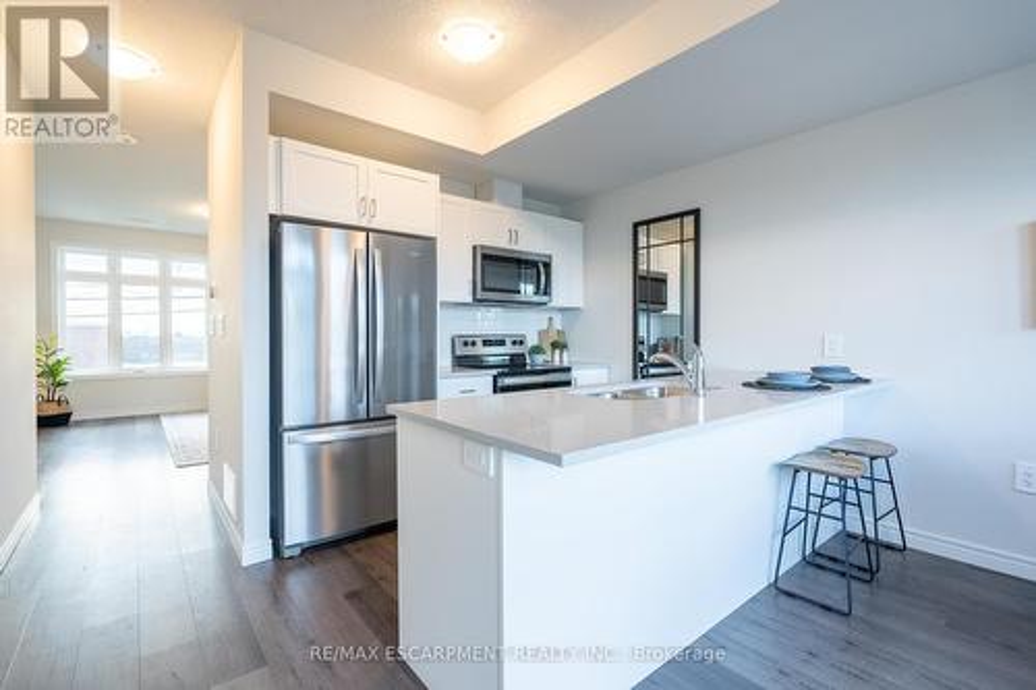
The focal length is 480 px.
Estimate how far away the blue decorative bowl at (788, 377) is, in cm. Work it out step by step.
Endpoints: (764, 376), (811, 377)
Physical size ≈ 23.4 cm
Size in pixels = √((811 − 764)² + (377 − 376)²) = 47 px
Depth = focal length × physical size ÷ size in pixels = 480 × 23.4 ÷ 47 = 239.0 cm
